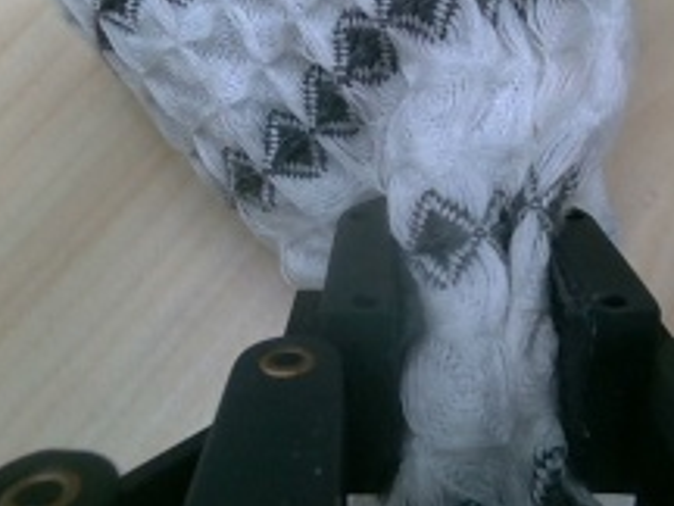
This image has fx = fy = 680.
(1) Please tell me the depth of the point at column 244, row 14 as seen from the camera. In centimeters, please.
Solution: 9.5
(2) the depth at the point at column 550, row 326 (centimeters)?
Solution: 8.4
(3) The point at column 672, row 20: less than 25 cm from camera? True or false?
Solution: True.
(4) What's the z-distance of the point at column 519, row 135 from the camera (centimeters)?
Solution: 8.6
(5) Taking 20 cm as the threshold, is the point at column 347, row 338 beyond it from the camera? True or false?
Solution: False.
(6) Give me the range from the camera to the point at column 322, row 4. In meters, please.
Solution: 0.090
